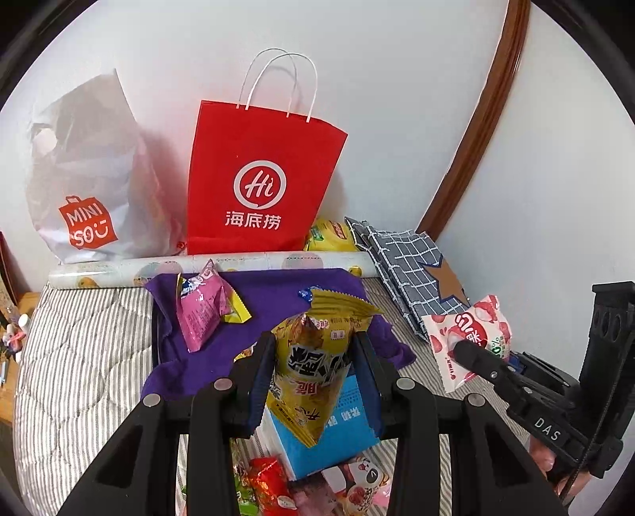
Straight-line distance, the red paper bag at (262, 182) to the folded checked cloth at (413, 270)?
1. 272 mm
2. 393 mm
2. 393 mm

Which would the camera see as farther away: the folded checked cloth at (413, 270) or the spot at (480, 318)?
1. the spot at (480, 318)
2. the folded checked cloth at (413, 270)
2. the folded checked cloth at (413, 270)

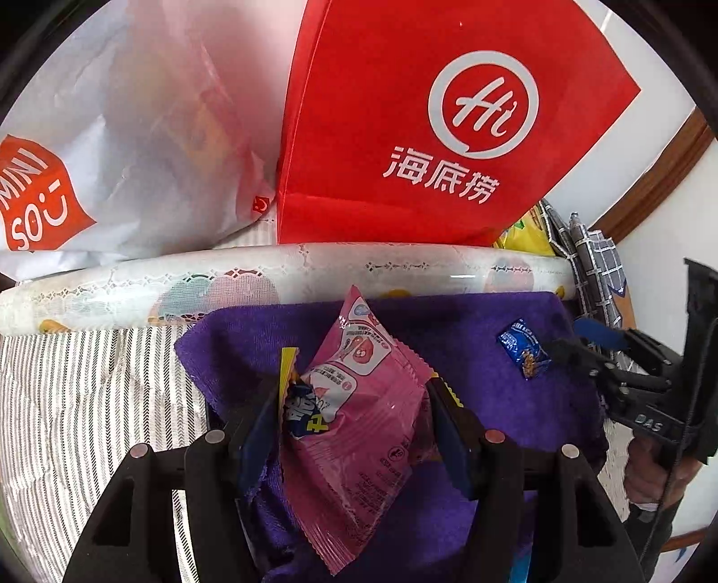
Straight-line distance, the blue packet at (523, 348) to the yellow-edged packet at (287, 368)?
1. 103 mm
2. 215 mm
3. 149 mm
2. 215 mm

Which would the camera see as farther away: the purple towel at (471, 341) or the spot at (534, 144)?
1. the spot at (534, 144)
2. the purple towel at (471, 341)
2. the purple towel at (471, 341)

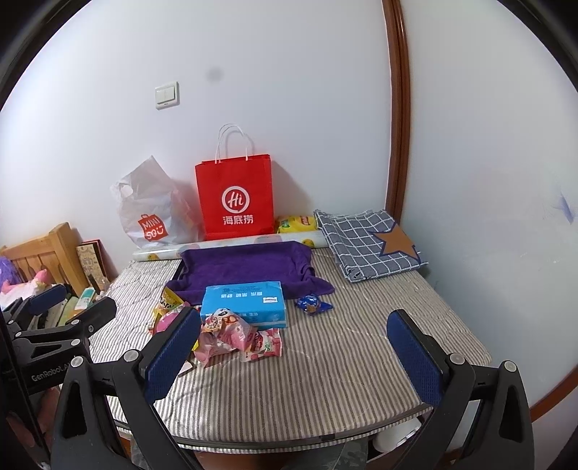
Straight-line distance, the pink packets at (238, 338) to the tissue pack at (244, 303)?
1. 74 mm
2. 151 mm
1. 74 mm

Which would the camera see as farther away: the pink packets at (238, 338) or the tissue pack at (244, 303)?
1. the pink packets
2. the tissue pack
2. the tissue pack

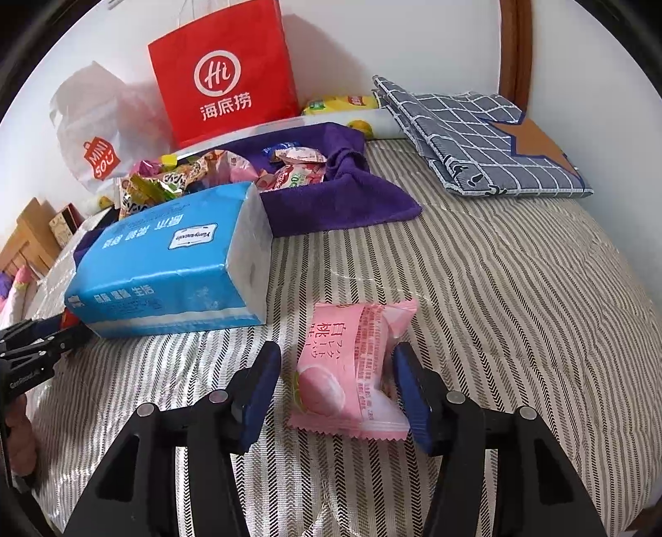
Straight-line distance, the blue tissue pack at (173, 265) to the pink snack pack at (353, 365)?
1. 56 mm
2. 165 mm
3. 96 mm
3. 96 mm

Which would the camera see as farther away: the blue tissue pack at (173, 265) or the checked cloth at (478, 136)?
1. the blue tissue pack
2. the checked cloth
2. the checked cloth

